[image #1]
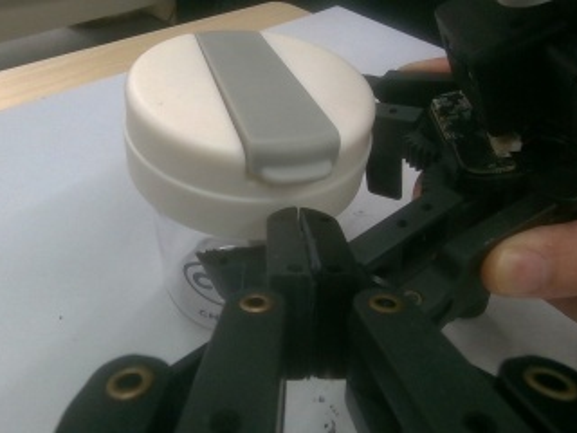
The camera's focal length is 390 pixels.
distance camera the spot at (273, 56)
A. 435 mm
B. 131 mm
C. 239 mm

B.

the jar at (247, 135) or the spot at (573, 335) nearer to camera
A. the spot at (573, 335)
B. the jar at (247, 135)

B.

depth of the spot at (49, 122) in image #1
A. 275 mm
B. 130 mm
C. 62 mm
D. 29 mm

A.

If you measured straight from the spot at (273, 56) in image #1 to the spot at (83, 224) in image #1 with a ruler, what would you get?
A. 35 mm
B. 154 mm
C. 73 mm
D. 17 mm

B.

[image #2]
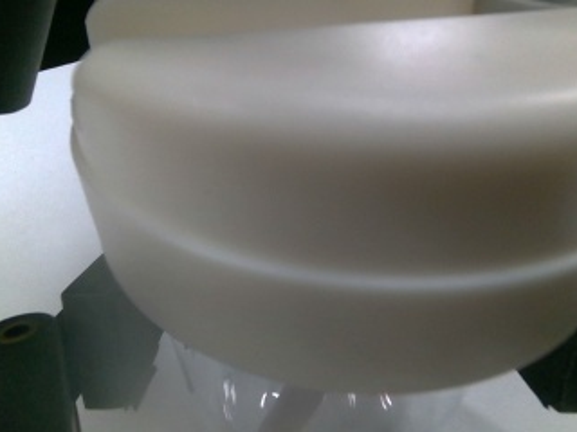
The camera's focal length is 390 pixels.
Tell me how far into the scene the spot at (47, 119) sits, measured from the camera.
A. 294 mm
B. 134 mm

A.

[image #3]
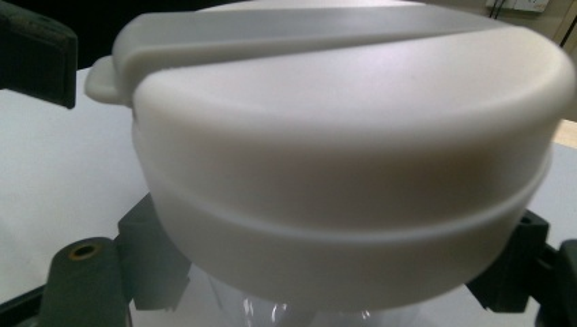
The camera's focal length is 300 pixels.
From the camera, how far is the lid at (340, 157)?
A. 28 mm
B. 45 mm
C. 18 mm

B.

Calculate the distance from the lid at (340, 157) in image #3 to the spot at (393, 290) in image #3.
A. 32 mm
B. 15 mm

A.

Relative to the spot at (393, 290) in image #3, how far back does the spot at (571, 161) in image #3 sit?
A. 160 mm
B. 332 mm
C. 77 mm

A.

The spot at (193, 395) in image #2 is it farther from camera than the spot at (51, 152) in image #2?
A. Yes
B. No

B.

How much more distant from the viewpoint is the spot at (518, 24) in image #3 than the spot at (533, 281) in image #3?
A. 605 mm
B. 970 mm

B.

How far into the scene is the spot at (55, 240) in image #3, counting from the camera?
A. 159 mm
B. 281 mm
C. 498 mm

A.

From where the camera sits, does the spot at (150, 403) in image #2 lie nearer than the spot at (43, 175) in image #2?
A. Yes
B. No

A.

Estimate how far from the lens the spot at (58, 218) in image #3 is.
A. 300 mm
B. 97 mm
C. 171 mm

C.

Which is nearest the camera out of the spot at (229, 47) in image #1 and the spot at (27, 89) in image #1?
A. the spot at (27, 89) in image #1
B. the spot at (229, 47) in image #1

B.

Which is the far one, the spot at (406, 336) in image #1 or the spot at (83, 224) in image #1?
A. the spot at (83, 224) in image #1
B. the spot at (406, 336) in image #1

A.

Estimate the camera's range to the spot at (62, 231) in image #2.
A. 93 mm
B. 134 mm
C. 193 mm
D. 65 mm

C.

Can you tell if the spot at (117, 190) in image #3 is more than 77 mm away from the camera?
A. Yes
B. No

A.

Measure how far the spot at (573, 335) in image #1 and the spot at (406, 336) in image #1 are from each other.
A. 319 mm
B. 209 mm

B.

